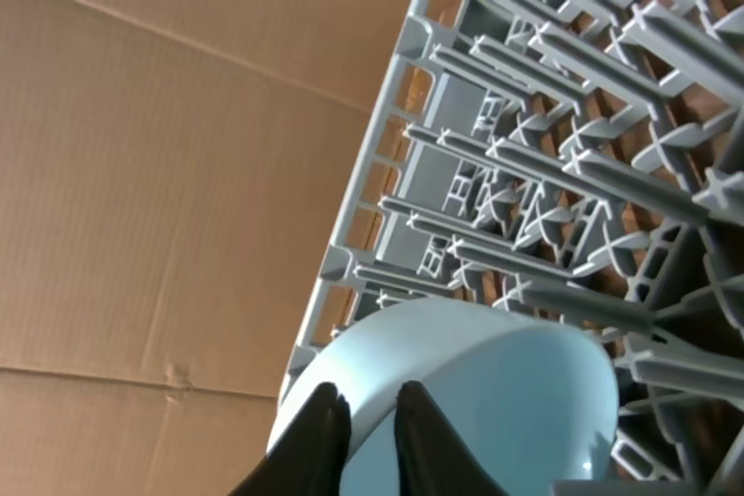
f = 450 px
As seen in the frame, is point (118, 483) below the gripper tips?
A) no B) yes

B

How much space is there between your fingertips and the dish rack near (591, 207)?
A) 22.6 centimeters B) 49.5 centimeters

A

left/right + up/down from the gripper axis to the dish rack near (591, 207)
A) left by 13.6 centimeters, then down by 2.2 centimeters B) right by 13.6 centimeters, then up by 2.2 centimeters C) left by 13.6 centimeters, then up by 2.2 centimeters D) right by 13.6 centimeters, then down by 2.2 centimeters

D

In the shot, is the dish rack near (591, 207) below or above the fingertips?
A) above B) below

A

